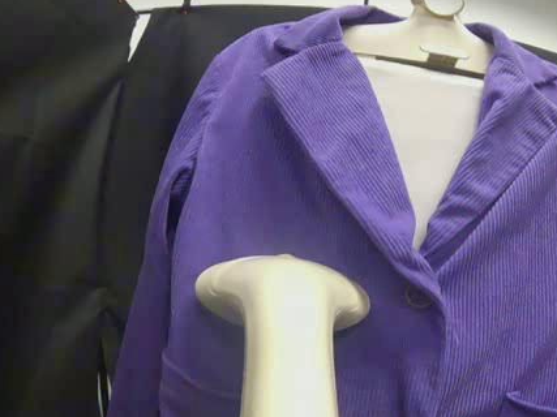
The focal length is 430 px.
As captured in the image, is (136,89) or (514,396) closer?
(514,396)

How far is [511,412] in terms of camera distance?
241mm

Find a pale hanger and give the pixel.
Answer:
[420, 38]

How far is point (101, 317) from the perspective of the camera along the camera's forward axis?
1.03m

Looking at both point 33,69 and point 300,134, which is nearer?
point 300,134

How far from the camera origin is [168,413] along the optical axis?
0.27 metres

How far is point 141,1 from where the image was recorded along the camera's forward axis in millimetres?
1416

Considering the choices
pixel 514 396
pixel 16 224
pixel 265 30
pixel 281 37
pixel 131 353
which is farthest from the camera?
pixel 16 224

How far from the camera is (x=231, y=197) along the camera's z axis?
0.32 metres

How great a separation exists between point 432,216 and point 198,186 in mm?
175

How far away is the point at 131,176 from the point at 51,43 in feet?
1.62

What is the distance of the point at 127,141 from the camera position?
1182 mm

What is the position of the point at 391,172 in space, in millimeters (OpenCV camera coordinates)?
(83, -33, 311)

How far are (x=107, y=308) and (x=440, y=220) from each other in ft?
3.23

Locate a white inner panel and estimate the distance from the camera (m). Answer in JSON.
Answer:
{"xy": [432, 140], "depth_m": 0.337}

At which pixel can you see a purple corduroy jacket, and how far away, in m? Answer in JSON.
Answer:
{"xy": [480, 288], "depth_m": 0.278}

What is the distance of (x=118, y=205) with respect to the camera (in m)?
1.14

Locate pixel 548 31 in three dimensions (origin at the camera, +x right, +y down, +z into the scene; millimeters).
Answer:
(1338, -1148, 1709)

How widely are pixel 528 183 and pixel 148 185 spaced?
102.2 cm

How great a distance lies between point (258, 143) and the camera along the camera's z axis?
0.34 metres
